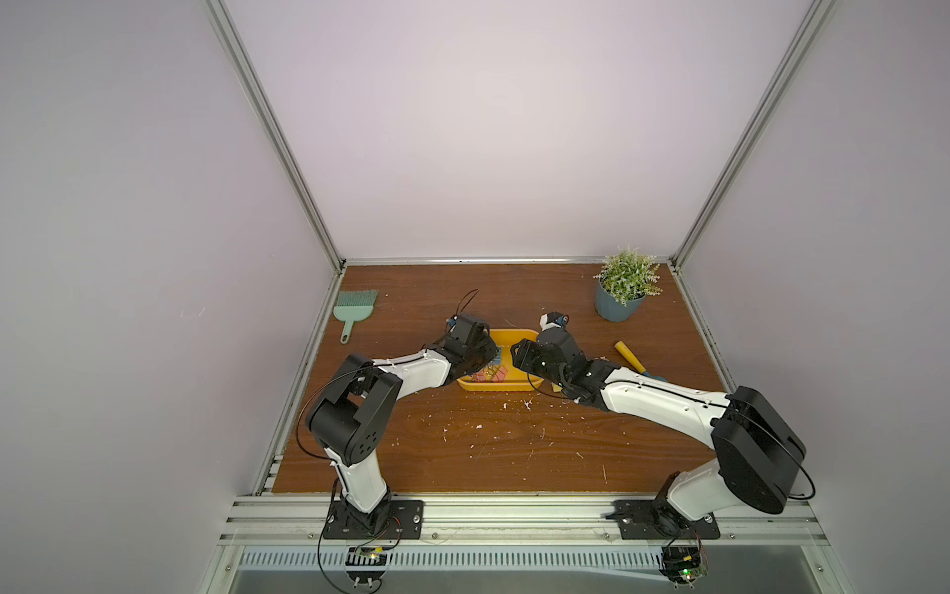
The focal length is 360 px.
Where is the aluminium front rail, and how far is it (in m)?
(516, 517), 0.762 m
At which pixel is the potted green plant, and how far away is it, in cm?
(626, 278), 95.7 cm
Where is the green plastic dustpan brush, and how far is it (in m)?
(352, 306), 1.122 m
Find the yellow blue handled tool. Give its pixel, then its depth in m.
(620, 346), 0.997 m
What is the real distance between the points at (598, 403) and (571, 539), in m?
0.334
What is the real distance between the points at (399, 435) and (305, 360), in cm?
40.6
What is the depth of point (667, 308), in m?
1.133
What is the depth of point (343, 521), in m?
0.745
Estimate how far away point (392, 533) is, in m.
0.730
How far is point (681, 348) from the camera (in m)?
1.004
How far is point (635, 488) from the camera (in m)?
0.785
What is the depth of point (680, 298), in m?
1.146
